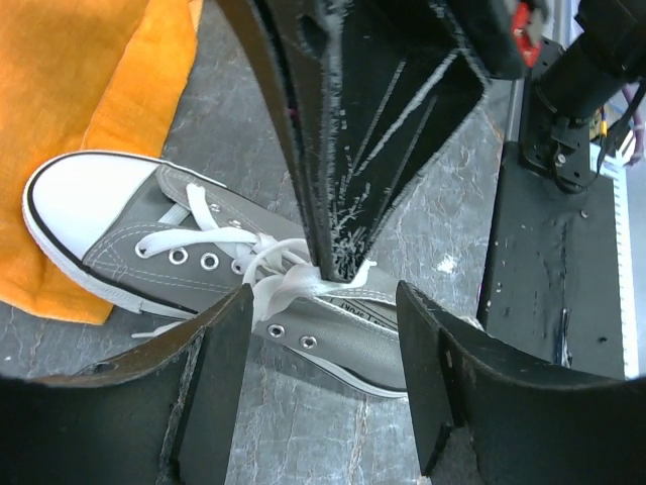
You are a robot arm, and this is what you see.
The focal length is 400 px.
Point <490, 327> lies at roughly 11.1 inches from the camera.
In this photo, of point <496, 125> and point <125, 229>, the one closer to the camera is point <125, 229>.
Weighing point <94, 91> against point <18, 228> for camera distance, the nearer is point <18, 228>.
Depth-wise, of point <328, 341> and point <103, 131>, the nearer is point <328, 341>.
